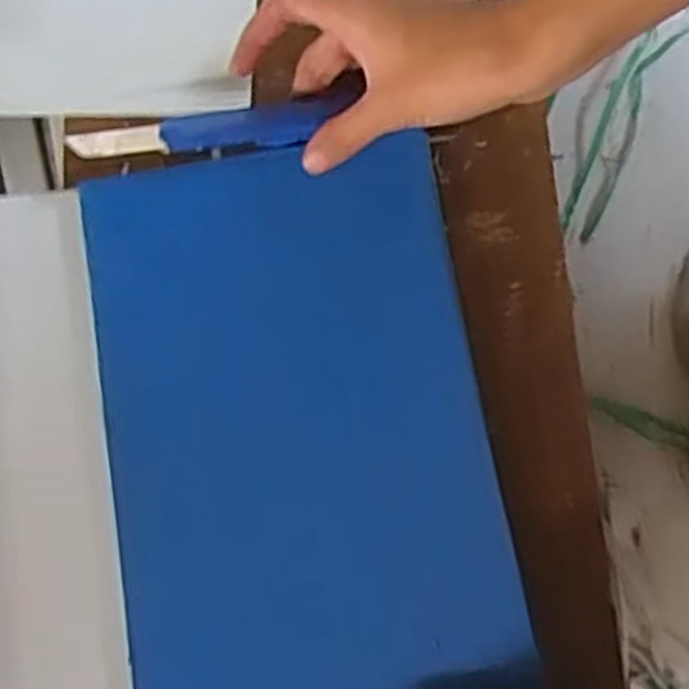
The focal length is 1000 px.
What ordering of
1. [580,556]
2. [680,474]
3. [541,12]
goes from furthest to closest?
[680,474] → [580,556] → [541,12]

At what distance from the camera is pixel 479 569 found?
0.405 meters

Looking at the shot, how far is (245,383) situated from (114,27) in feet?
0.578

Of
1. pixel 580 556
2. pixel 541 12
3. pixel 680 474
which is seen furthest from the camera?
pixel 680 474

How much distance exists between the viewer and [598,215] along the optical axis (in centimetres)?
50.3

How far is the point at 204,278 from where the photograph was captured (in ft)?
1.430

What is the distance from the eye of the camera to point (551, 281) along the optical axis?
1.449 ft

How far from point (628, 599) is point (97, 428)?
9.82 inches

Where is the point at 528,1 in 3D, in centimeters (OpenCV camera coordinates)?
(6.7, -12.4, 35.0)

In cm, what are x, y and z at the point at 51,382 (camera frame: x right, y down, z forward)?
(-12.4, 1.5, 43.2)

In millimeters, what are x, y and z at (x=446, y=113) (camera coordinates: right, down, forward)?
(40, -90, 380)

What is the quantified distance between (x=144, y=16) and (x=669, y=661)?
1.250 feet

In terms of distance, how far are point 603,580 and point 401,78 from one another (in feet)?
0.716

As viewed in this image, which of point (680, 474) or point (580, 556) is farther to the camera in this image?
point (680, 474)

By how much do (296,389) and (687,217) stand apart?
222 millimetres

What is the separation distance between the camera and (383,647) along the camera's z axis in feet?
1.322

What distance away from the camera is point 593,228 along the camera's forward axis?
501 millimetres

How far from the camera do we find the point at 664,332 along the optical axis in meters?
0.493

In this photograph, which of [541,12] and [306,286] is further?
[306,286]

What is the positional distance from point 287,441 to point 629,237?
204 mm

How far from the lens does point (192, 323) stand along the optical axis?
0.437m

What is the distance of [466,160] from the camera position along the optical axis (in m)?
0.449

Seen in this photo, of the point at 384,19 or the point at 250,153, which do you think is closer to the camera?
the point at 384,19
